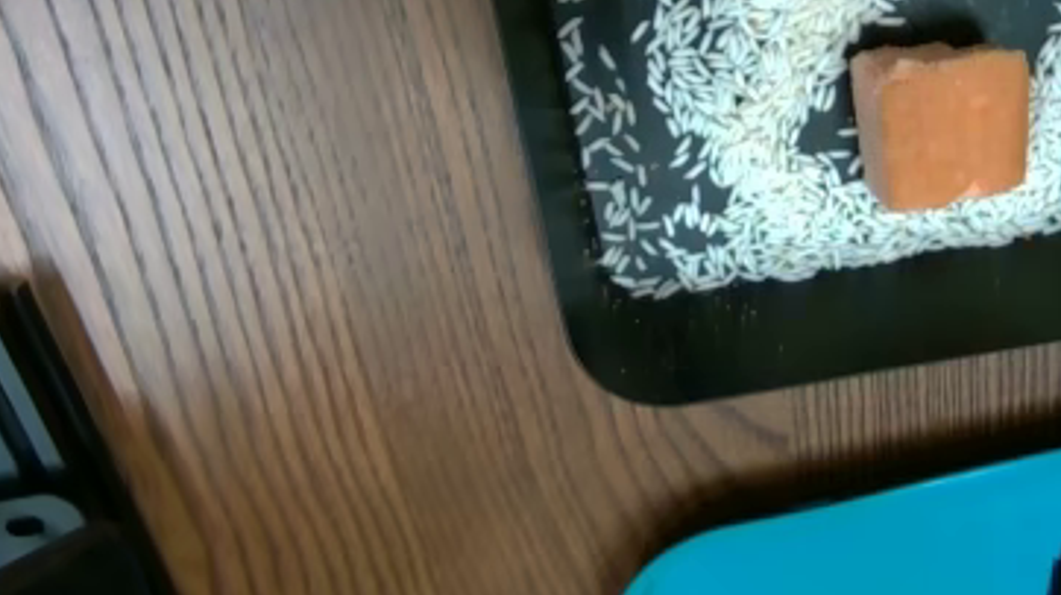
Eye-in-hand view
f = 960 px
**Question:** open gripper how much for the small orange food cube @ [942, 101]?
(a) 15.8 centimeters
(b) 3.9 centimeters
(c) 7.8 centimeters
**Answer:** (b) 3.9 centimeters

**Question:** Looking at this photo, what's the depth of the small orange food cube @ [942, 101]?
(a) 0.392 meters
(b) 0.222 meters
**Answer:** (b) 0.222 meters

